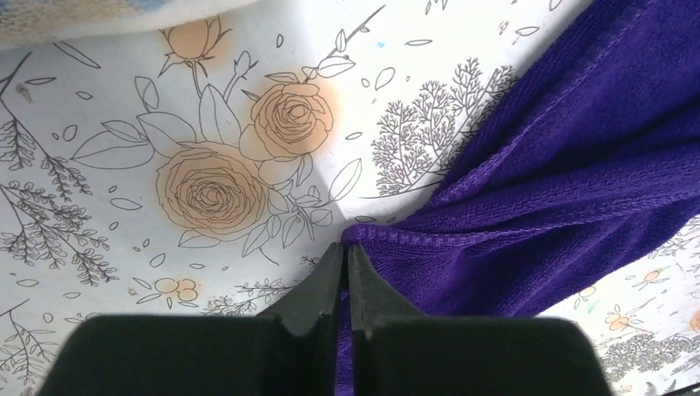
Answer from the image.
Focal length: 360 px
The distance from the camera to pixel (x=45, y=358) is 16 centimetres.
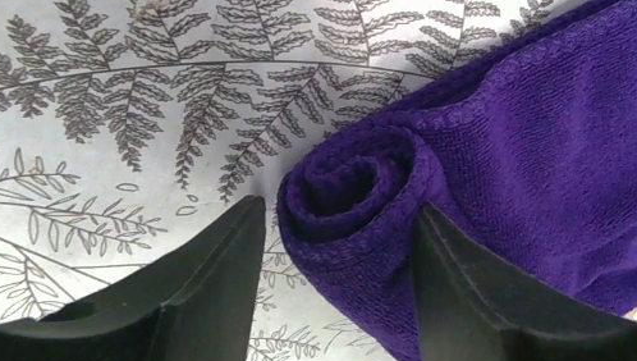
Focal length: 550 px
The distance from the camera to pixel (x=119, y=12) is 11 centimetres.
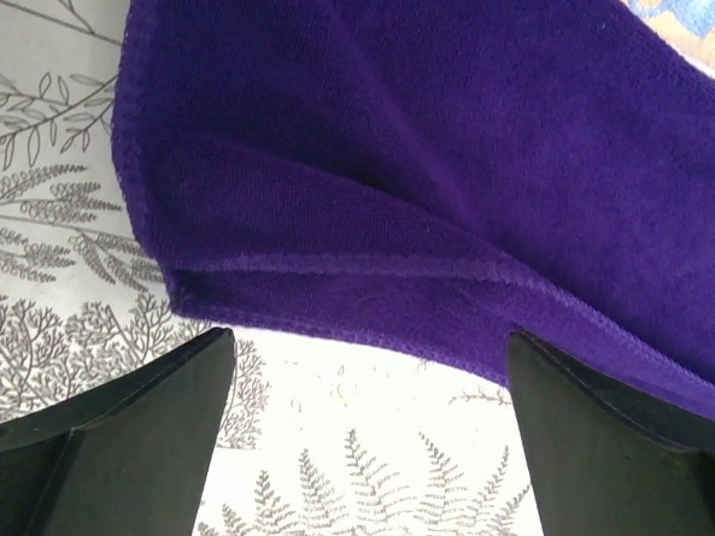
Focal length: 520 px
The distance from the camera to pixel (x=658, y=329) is 21 centimetres.
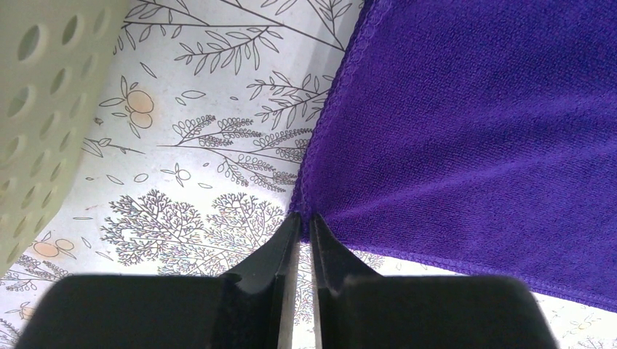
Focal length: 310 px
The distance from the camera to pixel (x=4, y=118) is 7 centimetres.
